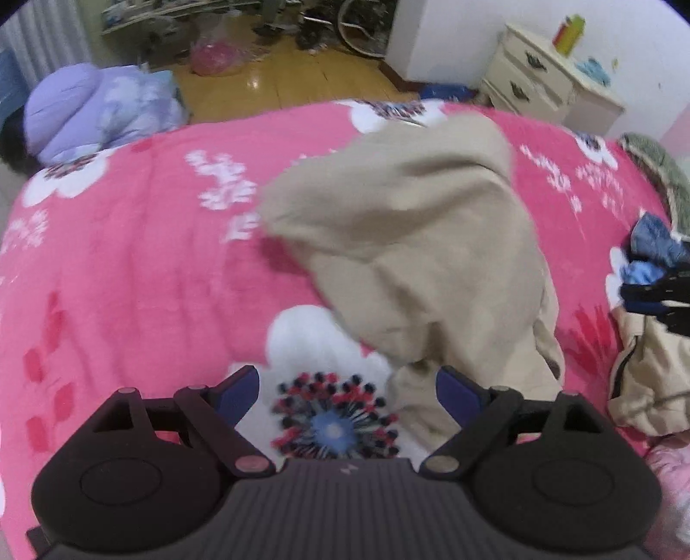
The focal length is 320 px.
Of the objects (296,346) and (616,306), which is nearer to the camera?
(296,346)

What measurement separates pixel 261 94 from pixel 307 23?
26.15 inches

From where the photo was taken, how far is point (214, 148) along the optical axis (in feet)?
1.24

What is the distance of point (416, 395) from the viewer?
277mm

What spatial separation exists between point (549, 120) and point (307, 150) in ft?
4.01

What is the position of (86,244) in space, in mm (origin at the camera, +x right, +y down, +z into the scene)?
(-334, -58, 303)

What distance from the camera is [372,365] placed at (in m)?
0.29

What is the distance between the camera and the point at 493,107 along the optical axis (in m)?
1.35

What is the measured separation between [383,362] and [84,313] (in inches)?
13.17

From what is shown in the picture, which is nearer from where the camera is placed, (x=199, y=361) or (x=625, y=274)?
(x=199, y=361)

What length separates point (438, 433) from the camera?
27.2cm

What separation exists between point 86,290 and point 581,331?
63.5 cm

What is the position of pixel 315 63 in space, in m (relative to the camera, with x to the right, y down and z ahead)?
(-0.185, -1.250, 1.428)

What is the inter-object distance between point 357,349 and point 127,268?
0.27 meters

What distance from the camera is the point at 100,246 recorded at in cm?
30.6

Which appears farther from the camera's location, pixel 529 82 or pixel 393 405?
pixel 529 82

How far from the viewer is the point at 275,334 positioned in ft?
0.96

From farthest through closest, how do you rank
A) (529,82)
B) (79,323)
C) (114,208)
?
(529,82), (114,208), (79,323)

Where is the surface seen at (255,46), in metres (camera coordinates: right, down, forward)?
(-0.557, -1.446, 1.429)

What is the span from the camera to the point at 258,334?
0.29 metres

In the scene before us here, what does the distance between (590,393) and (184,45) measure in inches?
94.19

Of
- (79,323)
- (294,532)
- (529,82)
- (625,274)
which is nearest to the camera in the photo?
(294,532)

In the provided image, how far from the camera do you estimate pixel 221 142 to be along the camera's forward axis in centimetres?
38.8
